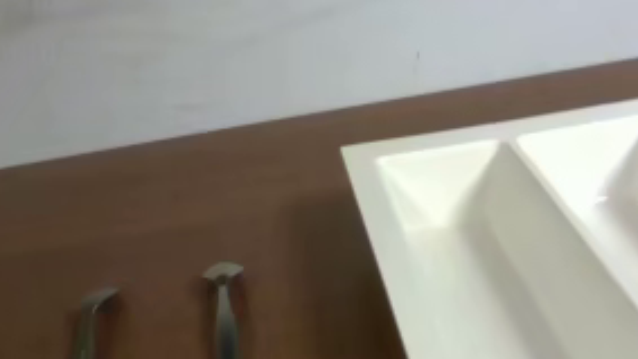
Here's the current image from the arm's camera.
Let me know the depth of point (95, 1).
~56.3cm

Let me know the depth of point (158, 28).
~57.9cm

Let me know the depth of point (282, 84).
~61.2cm

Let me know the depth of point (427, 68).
~62.5cm

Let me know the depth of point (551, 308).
~36.5cm

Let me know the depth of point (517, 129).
~44.6cm

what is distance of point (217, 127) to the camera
~62.0cm

